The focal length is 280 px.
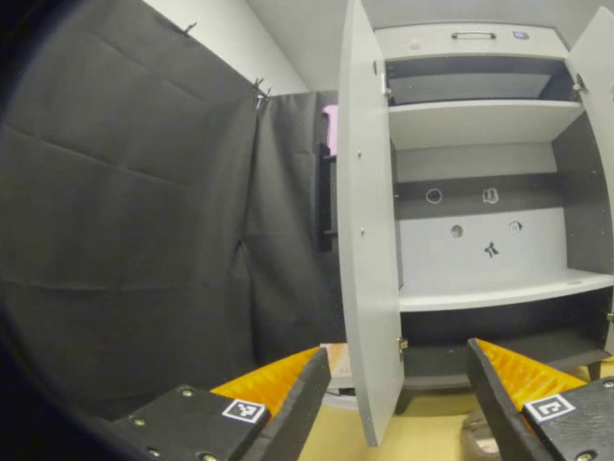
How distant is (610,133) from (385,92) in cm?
51.3

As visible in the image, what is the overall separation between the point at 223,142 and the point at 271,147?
0.24 metres

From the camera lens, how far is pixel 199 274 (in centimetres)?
100.7

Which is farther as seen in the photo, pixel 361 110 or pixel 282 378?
pixel 361 110

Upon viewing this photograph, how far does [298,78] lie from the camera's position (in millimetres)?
2626

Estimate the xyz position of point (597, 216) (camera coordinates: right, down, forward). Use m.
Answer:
(0.656, -0.021, 0.367)

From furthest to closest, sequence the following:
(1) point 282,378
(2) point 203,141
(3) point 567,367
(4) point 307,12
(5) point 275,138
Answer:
(4) point 307,12
(5) point 275,138
(2) point 203,141
(3) point 567,367
(1) point 282,378

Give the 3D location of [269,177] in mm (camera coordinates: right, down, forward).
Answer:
(-186, -277, 1279)

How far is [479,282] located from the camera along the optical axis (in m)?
0.68

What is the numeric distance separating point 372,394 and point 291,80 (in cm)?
295.8

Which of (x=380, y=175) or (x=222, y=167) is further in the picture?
(x=222, y=167)

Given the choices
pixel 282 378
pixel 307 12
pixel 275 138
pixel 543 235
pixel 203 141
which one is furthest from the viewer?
pixel 307 12

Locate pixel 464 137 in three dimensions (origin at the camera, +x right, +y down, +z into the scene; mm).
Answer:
(441, -307, 653)

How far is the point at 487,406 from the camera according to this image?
8.1 centimetres

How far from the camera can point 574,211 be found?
0.48 metres

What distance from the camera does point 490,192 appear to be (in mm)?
676

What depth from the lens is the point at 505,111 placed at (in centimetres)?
45.8

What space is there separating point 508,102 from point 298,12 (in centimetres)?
234.4

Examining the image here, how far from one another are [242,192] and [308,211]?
327 millimetres

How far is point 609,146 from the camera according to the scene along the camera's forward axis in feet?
0.87

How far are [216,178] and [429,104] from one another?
91.1 cm

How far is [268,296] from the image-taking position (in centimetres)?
119.2

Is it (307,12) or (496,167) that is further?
(307,12)
